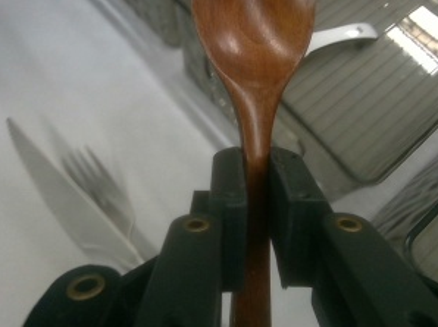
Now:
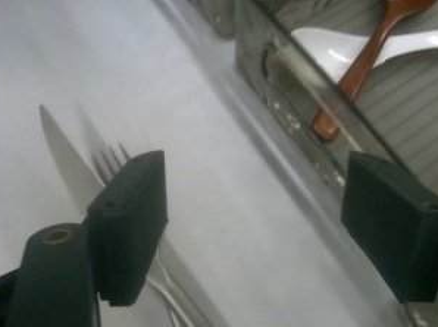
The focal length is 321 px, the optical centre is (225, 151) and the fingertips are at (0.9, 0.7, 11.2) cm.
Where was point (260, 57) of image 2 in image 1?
[203, 62]
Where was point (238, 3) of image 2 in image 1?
[179, 17]
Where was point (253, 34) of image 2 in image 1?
[195, 43]
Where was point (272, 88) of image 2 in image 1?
[216, 86]
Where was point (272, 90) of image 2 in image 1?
[217, 88]
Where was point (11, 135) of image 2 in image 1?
out of view
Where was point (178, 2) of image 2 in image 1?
[128, 17]
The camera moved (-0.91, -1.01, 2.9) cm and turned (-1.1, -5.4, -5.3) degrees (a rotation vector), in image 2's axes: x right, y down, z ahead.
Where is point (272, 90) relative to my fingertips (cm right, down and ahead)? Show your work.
Same point in image 1: (217, 88)
Lens distortion: small
Corrected for the turn = (217, 88) rotated by (1.1, 5.4, 5.3) degrees = (253, 82)
Disparity in x = 253 - 272 = -19 px
Pixels from centre = 253 - 225 = 28 px
Depth = (focal length * move right - pixels from centre * move ahead) / disparity = (321 * (-0.91) - 28 * 2.9) / (-19) = (-292.11 - 81.2) / (-19) = -373.31 / (-19) = 19.6 cm
Right of the camera = (x - centre x) * depth / focal length = (272 - 225) * 19.6 / 321 = 2.9 cm
Down from the camera = (y - centre y) * depth / focal length = (90 - 151) * 19.6 / 321 = -3.7 cm
Offset = (right, down, depth) - fingertips = (2.9, -3.7, 19.6) - (0.9, 0.7, 11.2) = (2.0, -4.4, 8.4) cm
Is that point where the fingertips would close? no
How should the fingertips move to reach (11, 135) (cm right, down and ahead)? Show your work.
Same point in image 1: out of view, so can't triangulate
Estimated depth ~ 20.9 cm
Right of the camera ~ -14.2 cm
Down from the camera ~ -1.0 cm
Offset = (right, down, depth) - fingertips = (-14.2, -1.0, 20.9) - (0.9, 0.7, 11.2) = (-15.1, -1.7, 9.7) cm
Is that point where the fingertips would close? no
